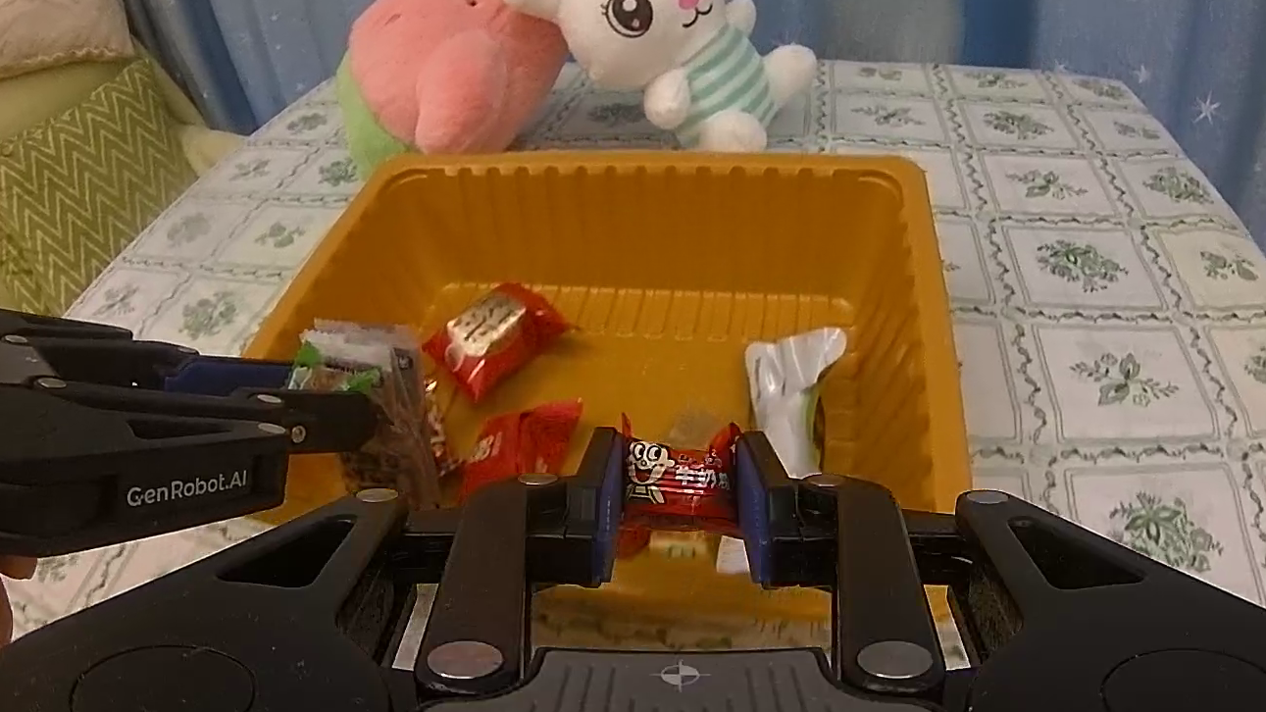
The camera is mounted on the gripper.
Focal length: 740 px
What's the grasp width for the red candy @ (509, 327)? Reply in plain English.
0.036 m wide.
Length of the red candy @ (509, 327) (longest side)? Reply in plain English.
That's around 0.054 m.
Which one is closer to the lens, the red candy @ (509, 327) or the white plush rabbit @ (644, 21), in this image? Reply in plain English.
The nearer one is the red candy.
How far off is the orange plastic tray @ (683, 260) from whoever took this picture? Reply in plain English.
The depth is 0.358 m.
